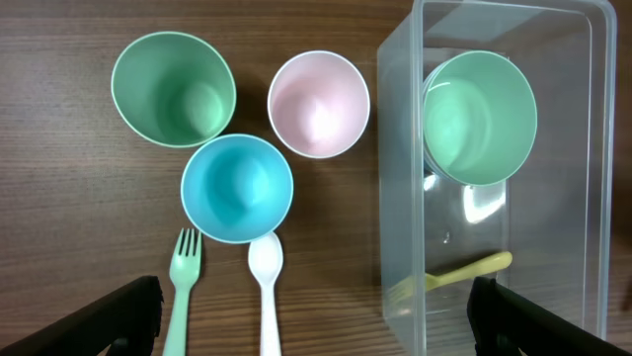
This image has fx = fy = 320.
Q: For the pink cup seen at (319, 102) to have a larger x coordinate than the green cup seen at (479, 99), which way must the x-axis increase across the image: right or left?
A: Left
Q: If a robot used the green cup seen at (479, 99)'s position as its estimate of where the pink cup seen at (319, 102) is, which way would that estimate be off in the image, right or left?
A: Right
